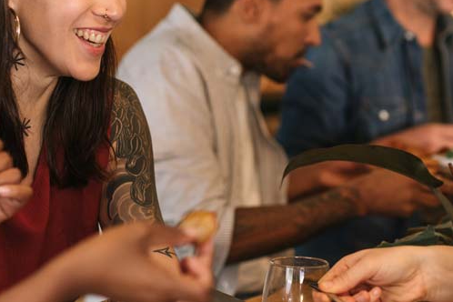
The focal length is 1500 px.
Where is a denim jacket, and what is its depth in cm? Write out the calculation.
Position in the image: (378, 93)
Endpoints: (298, 251), (450, 16)
Size in pixels = sqrt((450 - 298)^2 + (251 - 16)^2) = 280 px
Physical size: about 51.7 cm
Depth = focal length * physical size / size in pixels = 1500 * 51.7 / 280 = 277.0 cm
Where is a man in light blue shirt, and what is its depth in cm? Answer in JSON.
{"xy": [227, 108], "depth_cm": 247.8}
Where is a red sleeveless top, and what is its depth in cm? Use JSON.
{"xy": [24, 227], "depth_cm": 192.9}
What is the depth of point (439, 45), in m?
2.87
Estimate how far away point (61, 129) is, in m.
1.97
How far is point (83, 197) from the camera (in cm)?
200.4
